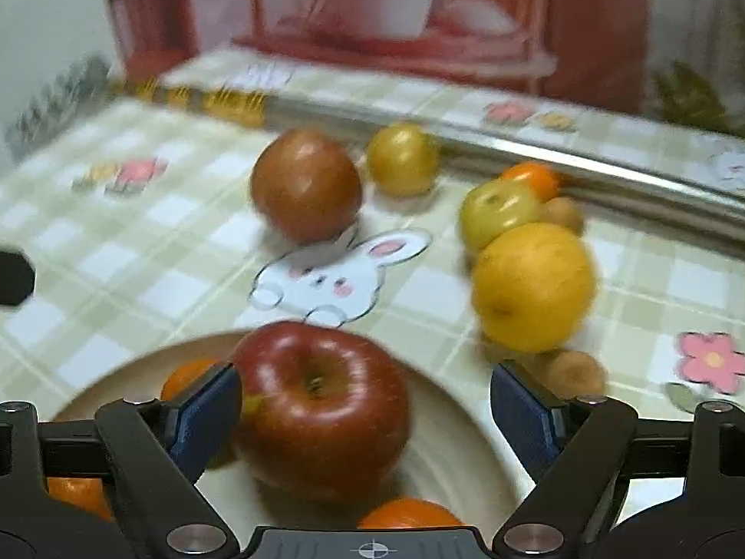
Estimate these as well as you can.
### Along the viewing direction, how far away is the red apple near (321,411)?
17.0 cm

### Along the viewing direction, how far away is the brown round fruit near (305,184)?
30.6 cm

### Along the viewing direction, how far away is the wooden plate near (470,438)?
19.5 cm

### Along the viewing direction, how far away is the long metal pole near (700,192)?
29.4 cm

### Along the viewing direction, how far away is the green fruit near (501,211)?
27.9 cm

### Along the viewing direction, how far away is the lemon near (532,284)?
22.7 cm

